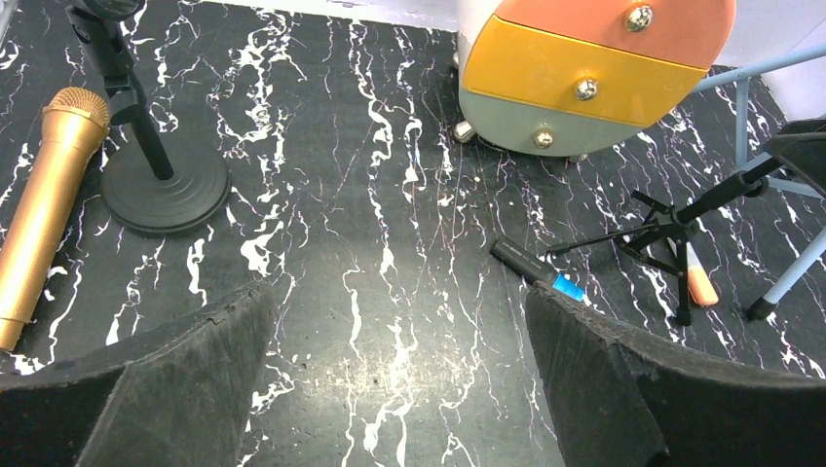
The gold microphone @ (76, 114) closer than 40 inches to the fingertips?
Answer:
yes
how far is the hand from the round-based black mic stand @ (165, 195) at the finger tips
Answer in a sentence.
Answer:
I estimate 12.6 inches.
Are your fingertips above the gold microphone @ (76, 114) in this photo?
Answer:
No.
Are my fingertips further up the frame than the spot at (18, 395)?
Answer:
Yes.
